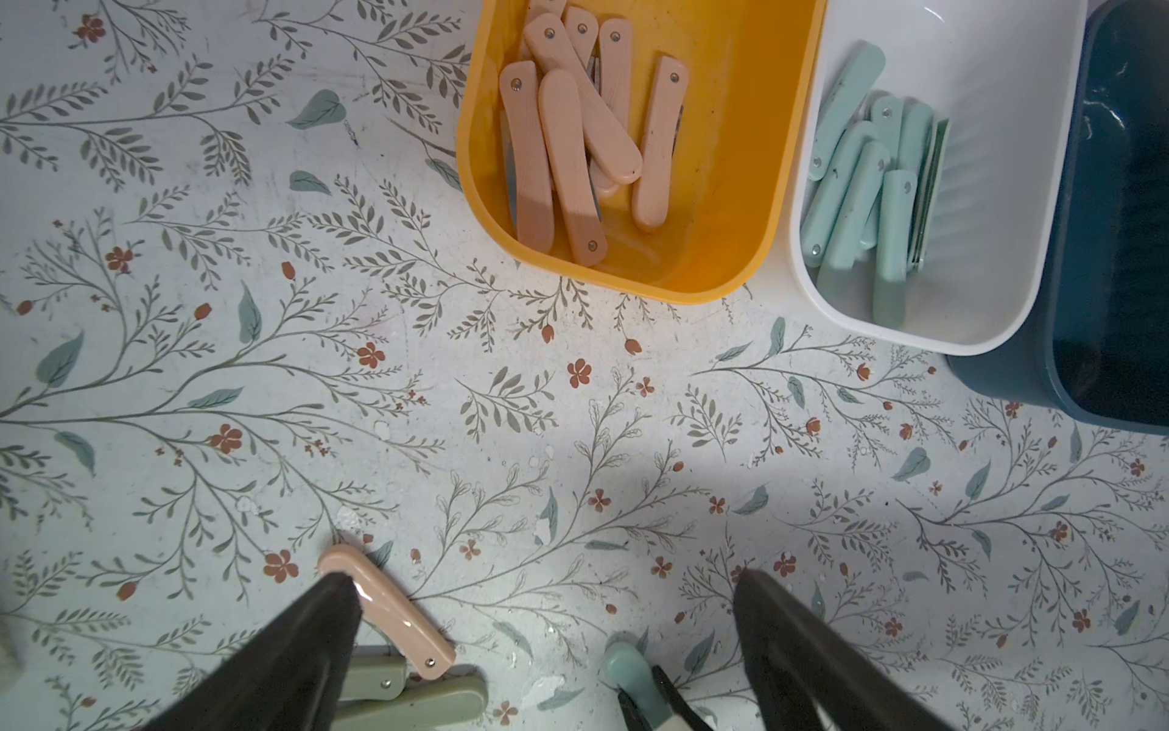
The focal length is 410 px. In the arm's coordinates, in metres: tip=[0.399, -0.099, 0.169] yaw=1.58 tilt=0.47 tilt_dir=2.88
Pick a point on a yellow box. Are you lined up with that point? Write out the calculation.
Yellow box: at (744, 44)
Going straight down, the gripper lands at: (521, 445)
Gap right in the image ≈ 0.142 m
Gap up in the image ≈ 0.238 m
Image right, in the arm's axes = (cos(yaw), sin(yaw)) = (cos(1.58), sin(1.58)) = (-0.009, 1.000)
Image up, in the arm's axes = (-sin(yaw), cos(yaw)) = (-1.000, -0.009)
Move = gap right × image right + gap up × image up = 0.142 × (-0.009, 1.000) + 0.238 × (-1.000, -0.009) = (-0.239, 0.140) m
New position = tip + move = (0.399, -0.099) + (-0.239, 0.140) = (0.160, 0.041) m
Distance to move = √((-0.239)² + 0.140²) = 0.277 m
Lined up (within 0.02 m)? 0.277 ≥ 0.02, so no
